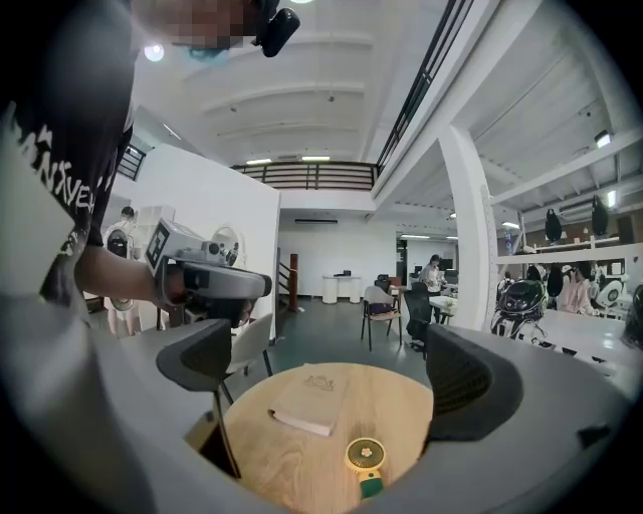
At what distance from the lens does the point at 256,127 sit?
15.348 feet

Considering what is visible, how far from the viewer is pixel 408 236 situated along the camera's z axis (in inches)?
183.69

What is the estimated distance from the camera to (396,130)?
2200 millimetres

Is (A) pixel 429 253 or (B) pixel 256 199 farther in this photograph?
(A) pixel 429 253

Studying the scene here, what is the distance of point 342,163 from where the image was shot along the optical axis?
3.479 m

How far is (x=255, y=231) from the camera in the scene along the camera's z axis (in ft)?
6.233

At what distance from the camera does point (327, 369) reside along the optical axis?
1.441 feet

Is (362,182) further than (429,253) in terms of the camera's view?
No

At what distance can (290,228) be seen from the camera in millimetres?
4677

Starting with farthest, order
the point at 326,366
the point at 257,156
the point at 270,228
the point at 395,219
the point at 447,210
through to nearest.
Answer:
the point at 257,156
the point at 395,219
the point at 447,210
the point at 270,228
the point at 326,366

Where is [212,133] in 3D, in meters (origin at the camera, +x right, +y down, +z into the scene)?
(-4.386, -4.919, 4.442)

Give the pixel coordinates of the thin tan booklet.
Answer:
(300,419)

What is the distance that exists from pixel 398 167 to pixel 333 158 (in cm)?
490.2

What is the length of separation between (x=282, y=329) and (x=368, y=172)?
12.997ft

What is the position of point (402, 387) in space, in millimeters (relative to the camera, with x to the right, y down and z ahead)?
(264, 432, 369)

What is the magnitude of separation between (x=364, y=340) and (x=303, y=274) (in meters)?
2.877

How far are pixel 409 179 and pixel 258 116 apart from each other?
563.0 cm

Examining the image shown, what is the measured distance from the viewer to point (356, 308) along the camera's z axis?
3.667 metres
